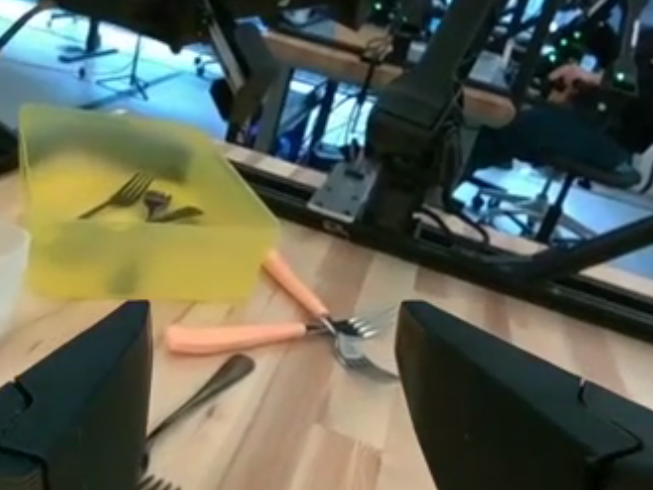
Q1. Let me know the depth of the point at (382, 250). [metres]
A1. 0.670 metres

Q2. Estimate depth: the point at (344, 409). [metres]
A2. 0.425 metres

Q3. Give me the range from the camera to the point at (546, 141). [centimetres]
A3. 227.2 centimetres

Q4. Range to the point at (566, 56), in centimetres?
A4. 234.7 centimetres

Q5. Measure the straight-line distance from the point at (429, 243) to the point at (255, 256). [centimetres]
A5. 24.5 centimetres

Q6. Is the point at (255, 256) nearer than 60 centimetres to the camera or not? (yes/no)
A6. yes

